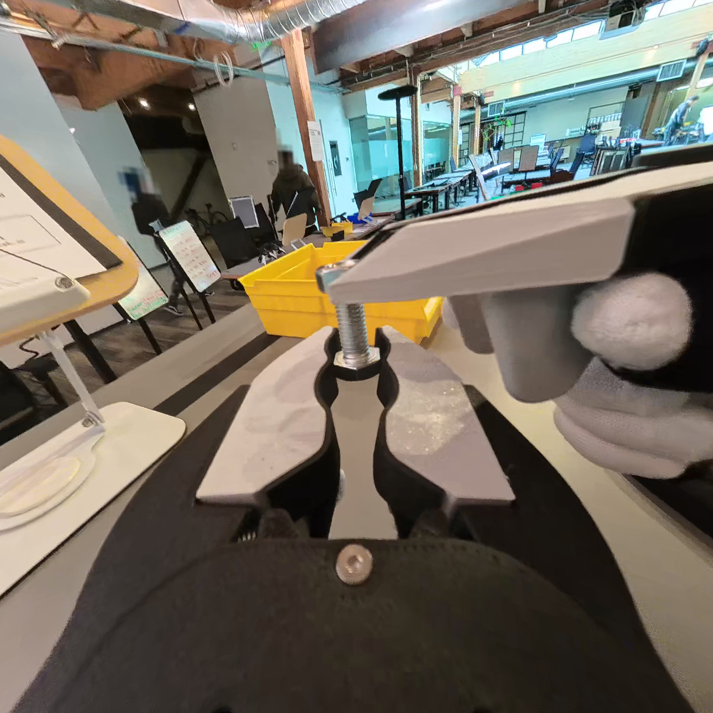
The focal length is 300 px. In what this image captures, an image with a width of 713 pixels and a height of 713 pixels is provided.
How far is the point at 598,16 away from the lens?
4.449 metres

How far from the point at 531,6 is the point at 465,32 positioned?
91.0 centimetres

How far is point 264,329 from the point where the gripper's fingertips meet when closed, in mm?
429

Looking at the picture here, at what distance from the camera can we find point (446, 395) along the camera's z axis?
89 millimetres

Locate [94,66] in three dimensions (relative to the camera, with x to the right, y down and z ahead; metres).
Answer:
(-4.148, -4.596, 4.743)

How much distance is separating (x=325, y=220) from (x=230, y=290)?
1.846 meters

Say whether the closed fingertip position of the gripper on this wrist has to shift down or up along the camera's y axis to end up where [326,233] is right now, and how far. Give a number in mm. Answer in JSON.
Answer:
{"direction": "up", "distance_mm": 1388}

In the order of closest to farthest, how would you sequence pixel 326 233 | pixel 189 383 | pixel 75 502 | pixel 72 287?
pixel 72 287 < pixel 75 502 < pixel 189 383 < pixel 326 233

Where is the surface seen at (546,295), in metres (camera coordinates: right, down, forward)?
(0.048, -0.015, 0.075)

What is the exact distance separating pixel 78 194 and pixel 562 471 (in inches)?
199.07

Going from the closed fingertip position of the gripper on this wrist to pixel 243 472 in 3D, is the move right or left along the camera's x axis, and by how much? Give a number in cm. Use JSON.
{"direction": "left", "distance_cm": 2.6}

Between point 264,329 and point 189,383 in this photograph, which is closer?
point 189,383

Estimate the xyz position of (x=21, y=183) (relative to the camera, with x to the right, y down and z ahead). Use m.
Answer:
(-0.321, -0.166, 0.287)

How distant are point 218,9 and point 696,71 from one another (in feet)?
22.383

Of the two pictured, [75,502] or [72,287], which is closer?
[72,287]

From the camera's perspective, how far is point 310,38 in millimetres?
3686

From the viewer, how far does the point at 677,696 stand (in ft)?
0.131

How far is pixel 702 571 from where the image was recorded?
0.170 metres

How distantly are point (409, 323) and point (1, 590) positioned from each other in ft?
1.377

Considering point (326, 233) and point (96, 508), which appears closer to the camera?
point (96, 508)

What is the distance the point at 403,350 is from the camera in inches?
4.30

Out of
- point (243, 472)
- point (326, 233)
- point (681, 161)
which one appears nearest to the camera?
point (243, 472)

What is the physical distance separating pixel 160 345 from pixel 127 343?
20.54 inches

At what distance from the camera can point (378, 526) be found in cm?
21.8

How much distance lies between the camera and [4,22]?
107.83 inches

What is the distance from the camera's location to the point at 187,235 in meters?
1.545

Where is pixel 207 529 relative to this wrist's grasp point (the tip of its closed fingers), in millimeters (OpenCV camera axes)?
(-29, 44, -85)
